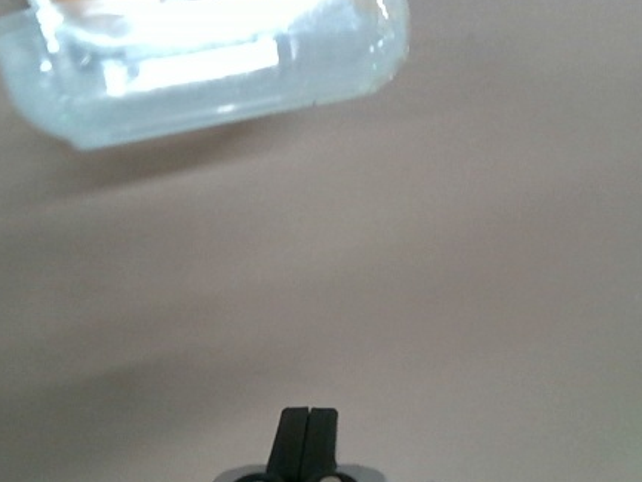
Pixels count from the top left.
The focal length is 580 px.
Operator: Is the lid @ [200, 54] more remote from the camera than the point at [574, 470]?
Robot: No
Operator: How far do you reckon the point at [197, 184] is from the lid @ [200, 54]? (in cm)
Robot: They're about 8.1 centimetres apart.
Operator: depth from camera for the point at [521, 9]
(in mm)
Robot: I'd say 294 millimetres.
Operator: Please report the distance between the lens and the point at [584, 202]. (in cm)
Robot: I'd estimate 33.9 centimetres.
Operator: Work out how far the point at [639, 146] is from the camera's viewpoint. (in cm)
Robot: Depth: 34.1 centimetres.
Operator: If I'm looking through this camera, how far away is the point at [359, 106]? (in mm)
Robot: It's roughly 282 millimetres from the lens.
